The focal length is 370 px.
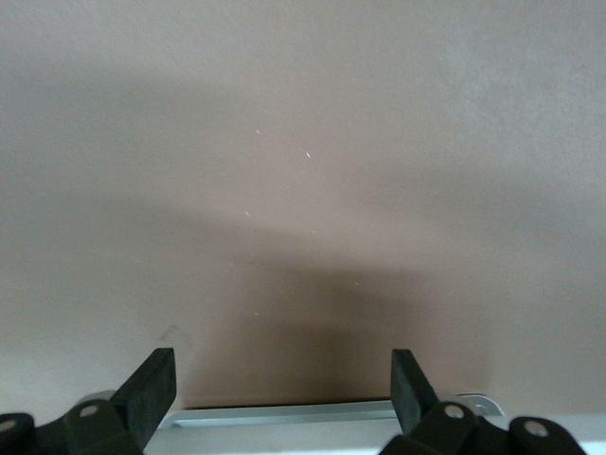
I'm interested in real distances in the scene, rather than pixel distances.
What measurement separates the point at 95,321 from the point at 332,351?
194mm

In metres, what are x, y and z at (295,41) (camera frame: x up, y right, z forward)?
(0.113, -0.006, 0.217)

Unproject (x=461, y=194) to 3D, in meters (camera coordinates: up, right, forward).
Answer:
(0.025, 0.106, 0.249)

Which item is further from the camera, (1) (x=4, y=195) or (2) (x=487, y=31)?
(1) (x=4, y=195)

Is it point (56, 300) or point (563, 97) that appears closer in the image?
point (563, 97)

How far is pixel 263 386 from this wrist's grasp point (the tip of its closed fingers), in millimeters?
169

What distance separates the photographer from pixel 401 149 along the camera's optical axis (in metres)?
0.239

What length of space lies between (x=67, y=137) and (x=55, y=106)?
0.020 m

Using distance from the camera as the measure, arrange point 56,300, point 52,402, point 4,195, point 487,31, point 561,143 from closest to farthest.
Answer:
point 487,31
point 561,143
point 4,195
point 56,300
point 52,402

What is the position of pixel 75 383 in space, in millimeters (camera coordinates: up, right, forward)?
(-133, -203, 319)

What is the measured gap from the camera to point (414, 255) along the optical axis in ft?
0.874

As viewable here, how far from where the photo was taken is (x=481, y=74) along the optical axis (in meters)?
0.221

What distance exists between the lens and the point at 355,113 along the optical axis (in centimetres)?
23.1

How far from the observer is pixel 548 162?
0.239 metres

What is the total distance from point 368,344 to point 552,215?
0.164m

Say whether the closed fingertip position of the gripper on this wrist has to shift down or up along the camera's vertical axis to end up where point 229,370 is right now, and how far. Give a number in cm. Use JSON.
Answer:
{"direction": "down", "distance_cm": 5.5}

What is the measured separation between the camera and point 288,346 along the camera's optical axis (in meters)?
0.299

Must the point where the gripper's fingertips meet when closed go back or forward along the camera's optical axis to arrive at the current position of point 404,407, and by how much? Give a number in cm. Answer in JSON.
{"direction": "back", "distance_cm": 3.5}

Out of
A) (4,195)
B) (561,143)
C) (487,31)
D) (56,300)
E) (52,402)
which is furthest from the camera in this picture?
(52,402)

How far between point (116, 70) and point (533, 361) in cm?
37.5

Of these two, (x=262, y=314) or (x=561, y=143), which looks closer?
(x=561, y=143)

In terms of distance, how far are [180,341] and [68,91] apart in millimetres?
198

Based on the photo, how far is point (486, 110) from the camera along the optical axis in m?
0.229

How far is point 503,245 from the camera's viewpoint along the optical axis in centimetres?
26.2

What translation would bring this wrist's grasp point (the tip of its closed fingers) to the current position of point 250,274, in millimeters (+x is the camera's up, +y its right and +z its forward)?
(30, -31, 111)

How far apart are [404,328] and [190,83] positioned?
23.4 centimetres

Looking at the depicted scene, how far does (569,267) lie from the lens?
26.7 cm
